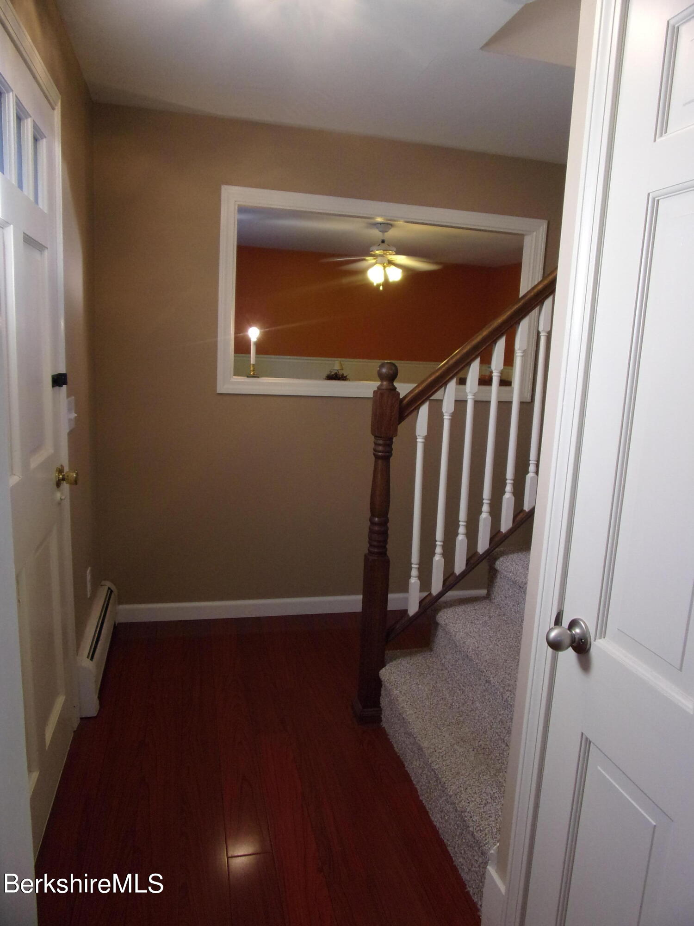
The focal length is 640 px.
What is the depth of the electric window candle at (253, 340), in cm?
319.4
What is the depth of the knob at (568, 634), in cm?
118.0
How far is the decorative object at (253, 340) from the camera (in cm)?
319.4
